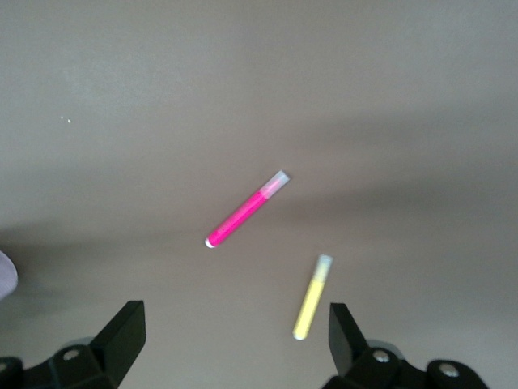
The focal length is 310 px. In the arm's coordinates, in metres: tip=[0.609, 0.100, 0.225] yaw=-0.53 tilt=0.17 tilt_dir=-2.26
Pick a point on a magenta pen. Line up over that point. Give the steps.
Magenta pen: at (261, 196)
Spot straight below the gripper: (255, 192)
Gap right in the image ≈ 0.008 m
Gap up in the image ≈ -0.004 m
Image right, in the arm's axes = (cos(yaw), sin(yaw)) = (cos(-0.53), sin(-0.53)) = (0.863, -0.506)
Image up, in the arm's axes = (-sin(yaw), cos(yaw)) = (0.506, 0.863)
Move = gap right × image right + gap up × image up = 0.008 × (0.863, -0.506) + (-0.004) × (0.506, 0.863) = (0.005, -0.008) m
Goal = tip + move = (0.609, 0.100) + (0.005, -0.008) = (0.614, 0.092) m
Length of the move = √(0.005² + (-0.008)²) = 0.009 m
Lined up to begin with (within 0.02 m)? 0.009 < 0.02, so yes
